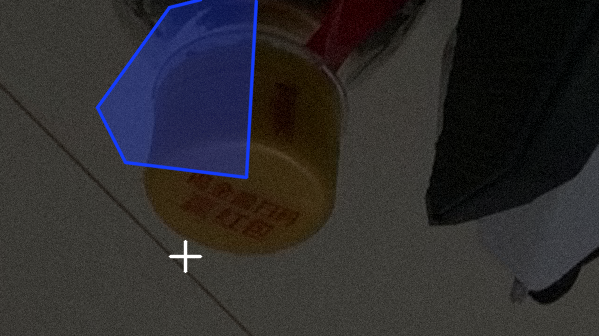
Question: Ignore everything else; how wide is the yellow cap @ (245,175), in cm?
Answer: Approximately 2.6 centimetres.

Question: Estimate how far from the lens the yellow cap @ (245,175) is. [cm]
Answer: Approximately 9.9 centimetres.

